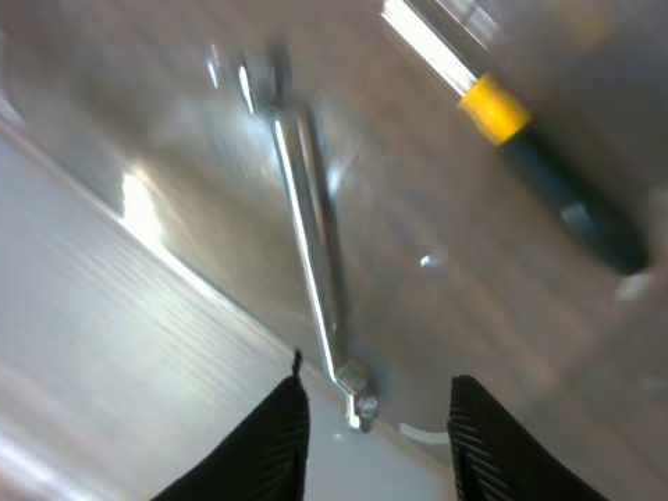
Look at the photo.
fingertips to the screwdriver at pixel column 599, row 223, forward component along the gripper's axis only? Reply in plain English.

The approach-axis offset between the TCP and the screwdriver is 10.3 centimetres.

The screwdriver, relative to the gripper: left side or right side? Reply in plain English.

From the hand's current position, the screwdriver is to the right.

